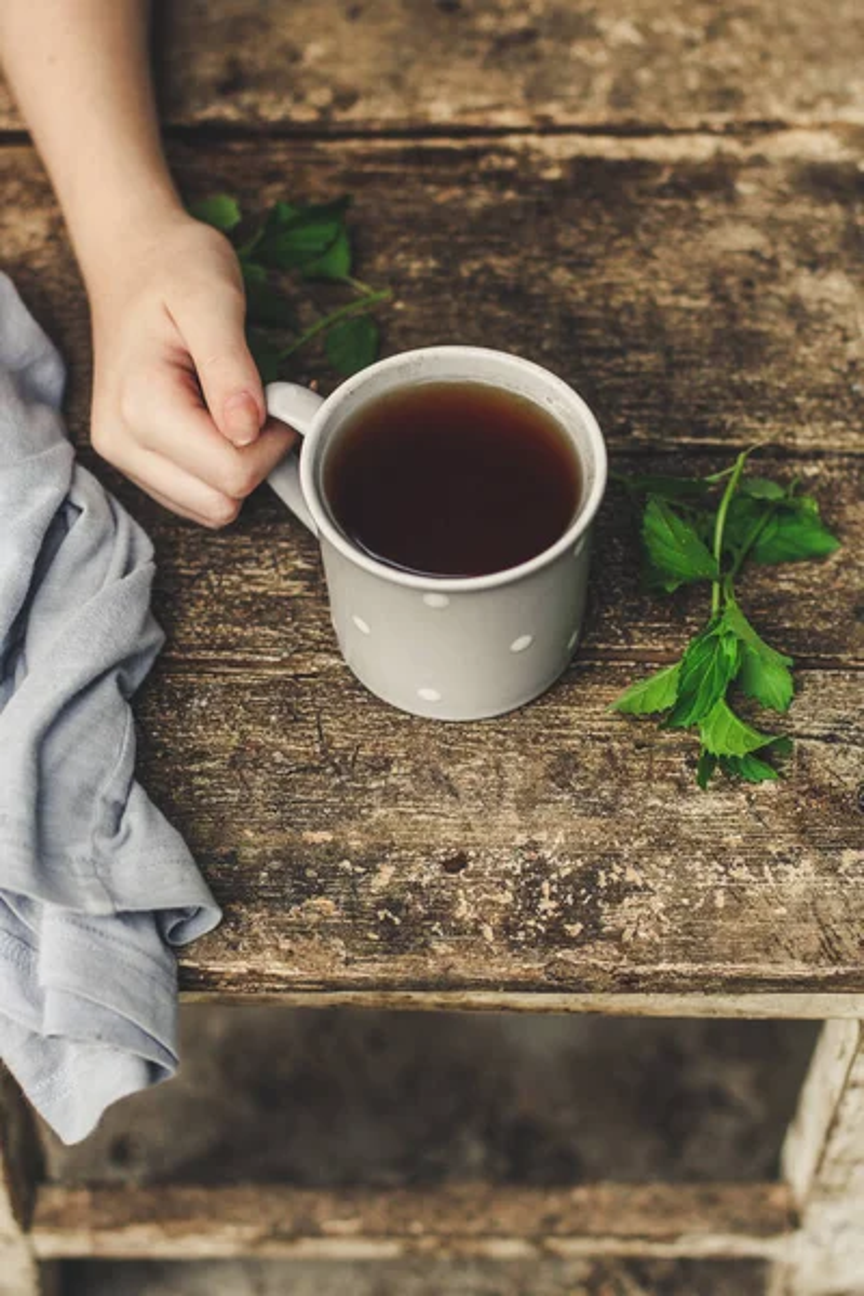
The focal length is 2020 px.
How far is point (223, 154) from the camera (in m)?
0.740
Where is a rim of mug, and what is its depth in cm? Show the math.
Location: (452, 582)
Edges: (301, 476), (605, 478)
Apparent size = sqrt((605 - 301)^2 + (478 - 476)^2) = 304 px
Actual size ≈ 8.3 cm
Depth = focal length * actual size / apparent size = 2020 * 8.3 / 304 = 55.2 cm
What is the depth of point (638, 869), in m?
0.582
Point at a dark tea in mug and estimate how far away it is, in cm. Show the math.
Location: (452, 480)
Edges: (325, 478), (579, 482)
Apparent size = sqrt((579 - 325)^2 + (482 - 478)^2) = 254 px
Actual size ≈ 7.4 cm
Depth = focal length * actual size / apparent size = 2020 * 7.4 / 254 = 58.9 cm
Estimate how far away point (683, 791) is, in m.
0.593
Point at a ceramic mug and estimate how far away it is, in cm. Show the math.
Location: (448, 614)
Edges: (387, 359), (491, 713)
Apparent size = sqrt((491 - 387)^2 + (713 - 359)^2) = 369 px
Actual size ≈ 10.4 cm
Depth = focal length * actual size / apparent size = 2020 * 10.4 / 369 = 56.9 cm
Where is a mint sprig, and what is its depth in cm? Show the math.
Location: (729, 636)
Edges: (703, 787), (741, 454)
Apparent size = sqrt((741 - 703)^2 + (787 - 454)^2) = 335 px
Actual size ≈ 10.1 cm
Depth = focal length * actual size / apparent size = 2020 * 10.1 / 335 = 60.9 cm
